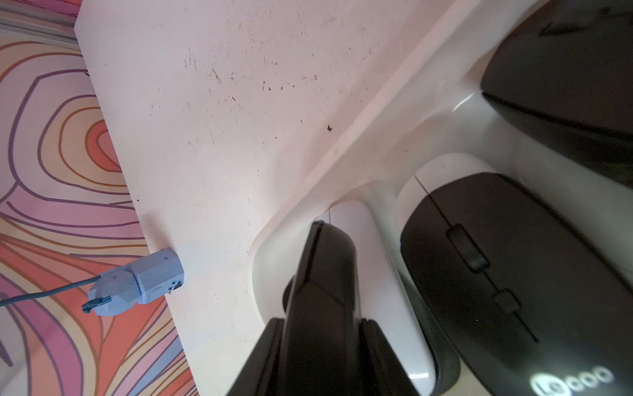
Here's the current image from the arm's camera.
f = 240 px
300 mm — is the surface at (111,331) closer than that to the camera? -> Nope.
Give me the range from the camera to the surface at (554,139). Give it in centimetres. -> About 7.6 cm.
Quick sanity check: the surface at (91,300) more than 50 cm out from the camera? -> Nope.
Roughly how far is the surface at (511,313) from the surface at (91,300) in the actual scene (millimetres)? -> The distance is about 397 mm.
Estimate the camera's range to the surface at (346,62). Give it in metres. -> Close to 0.155 m.
